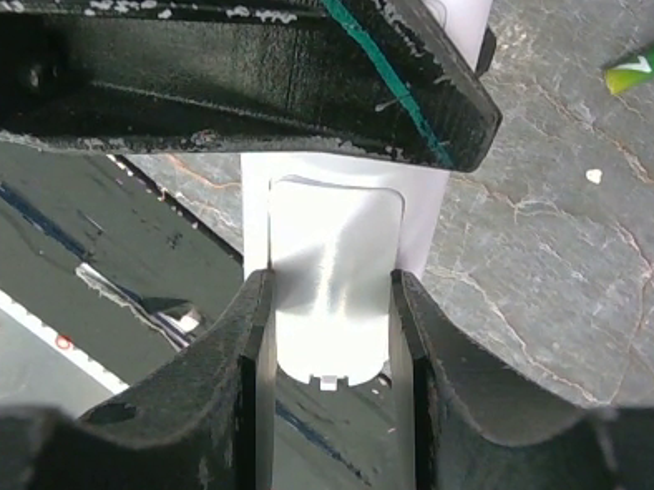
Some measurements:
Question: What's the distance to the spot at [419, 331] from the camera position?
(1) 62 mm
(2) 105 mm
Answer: 2

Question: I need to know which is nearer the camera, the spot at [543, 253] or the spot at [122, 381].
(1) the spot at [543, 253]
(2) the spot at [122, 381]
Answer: 1

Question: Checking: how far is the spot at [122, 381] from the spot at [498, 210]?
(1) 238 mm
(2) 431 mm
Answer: 1

